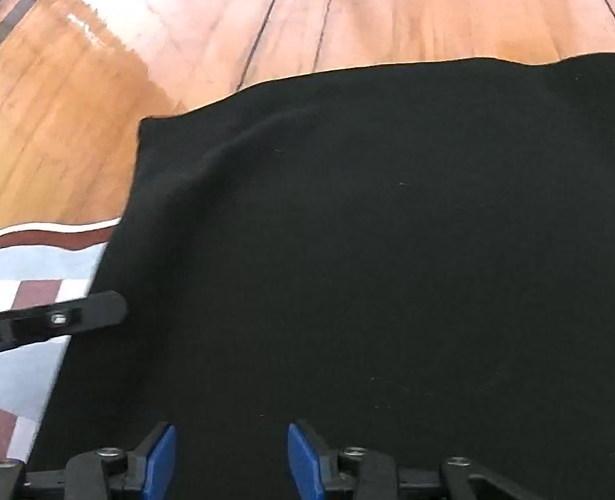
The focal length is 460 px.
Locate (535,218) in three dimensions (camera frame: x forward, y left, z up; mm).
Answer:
(244, -132, 22)

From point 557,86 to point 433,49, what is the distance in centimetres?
11.3

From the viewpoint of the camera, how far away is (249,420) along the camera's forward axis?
0.233 metres

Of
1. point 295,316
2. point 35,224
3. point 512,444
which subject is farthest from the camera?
point 35,224

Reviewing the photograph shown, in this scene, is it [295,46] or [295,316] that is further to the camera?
[295,46]

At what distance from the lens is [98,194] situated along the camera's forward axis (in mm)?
422

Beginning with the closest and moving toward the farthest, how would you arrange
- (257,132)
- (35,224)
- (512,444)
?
(512,444), (257,132), (35,224)

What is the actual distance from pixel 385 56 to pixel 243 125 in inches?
5.44

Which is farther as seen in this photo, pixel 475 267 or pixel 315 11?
pixel 315 11

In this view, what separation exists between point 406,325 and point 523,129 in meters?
0.156

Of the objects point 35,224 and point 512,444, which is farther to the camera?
point 35,224

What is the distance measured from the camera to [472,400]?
0.690ft

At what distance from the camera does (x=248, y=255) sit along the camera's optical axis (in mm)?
285

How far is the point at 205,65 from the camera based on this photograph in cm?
46.3

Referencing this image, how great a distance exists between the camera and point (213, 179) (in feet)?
1.048

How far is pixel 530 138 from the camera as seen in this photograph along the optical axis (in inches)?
10.66

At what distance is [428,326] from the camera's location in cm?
23.4

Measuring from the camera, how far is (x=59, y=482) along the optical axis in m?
0.072

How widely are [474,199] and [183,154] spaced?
0.737 feet

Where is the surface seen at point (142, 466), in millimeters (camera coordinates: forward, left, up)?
(88, 35, -47)

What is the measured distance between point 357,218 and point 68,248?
0.887 ft

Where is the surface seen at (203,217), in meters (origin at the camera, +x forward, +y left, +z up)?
(0.308, 0.069, 0.023)

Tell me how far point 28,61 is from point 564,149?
91.0 centimetres
